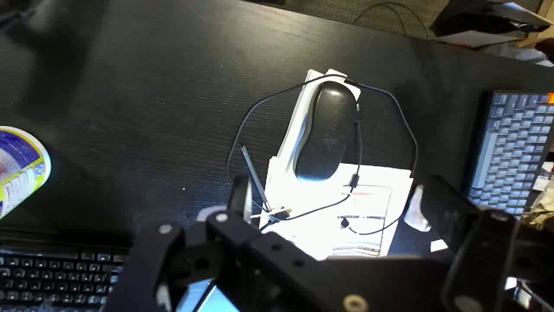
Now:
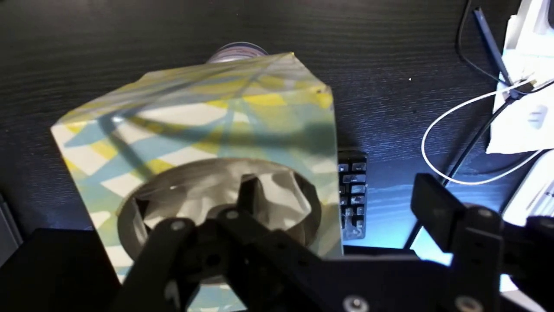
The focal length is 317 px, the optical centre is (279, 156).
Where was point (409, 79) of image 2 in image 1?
[183, 188]
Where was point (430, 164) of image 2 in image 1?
hidden
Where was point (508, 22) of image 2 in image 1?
[270, 160]
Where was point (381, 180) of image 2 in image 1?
hidden
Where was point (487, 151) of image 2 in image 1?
hidden
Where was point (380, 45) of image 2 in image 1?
[156, 156]
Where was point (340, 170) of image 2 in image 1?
[99, 258]
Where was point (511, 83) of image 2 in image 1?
[270, 209]
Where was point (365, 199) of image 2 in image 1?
hidden
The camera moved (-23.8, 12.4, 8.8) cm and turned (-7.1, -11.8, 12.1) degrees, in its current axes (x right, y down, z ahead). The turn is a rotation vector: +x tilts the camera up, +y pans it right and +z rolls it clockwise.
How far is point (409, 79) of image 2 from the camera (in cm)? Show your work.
Match in image 1: (183, 188)
Lens distortion: small
Without the rotation = (183, 188) rotated by (7.1, 11.8, -12.1) degrees = (255, 160)
Disparity in x = 255 - 409 = -154 px
Pixels from centre = 255 - 279 = -24 px
Depth = (focal length * move right - pixels from centre * move ahead) / disparity = (317 * (-23.8) - (-24) * 8.8) / (-154) = (-7544.6 - (-211.2)) / (-154) = -7333.4 / (-154) = 47.6 cm
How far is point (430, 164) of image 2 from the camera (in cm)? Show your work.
Match in image 1: hidden, so can't triangulate
Depth ≈ 54.3 cm
